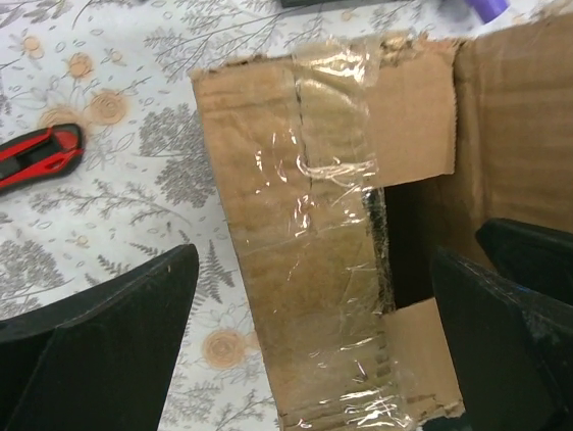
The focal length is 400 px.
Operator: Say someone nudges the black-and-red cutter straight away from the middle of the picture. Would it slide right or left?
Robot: left
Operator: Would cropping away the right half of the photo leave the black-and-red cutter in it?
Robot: yes
